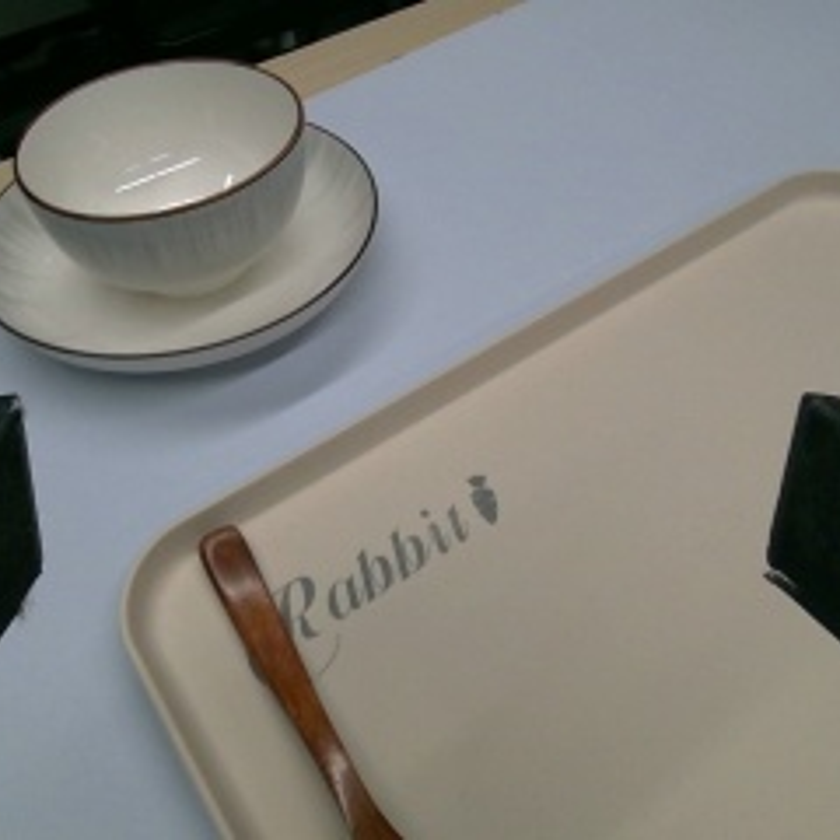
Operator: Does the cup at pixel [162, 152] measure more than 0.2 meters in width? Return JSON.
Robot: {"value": false}
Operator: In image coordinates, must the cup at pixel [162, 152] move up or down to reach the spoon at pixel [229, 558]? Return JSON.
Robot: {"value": "down"}
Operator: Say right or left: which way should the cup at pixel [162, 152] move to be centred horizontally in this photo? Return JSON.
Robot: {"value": "right"}
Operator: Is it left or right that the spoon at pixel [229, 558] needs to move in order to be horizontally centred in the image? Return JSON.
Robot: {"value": "right"}
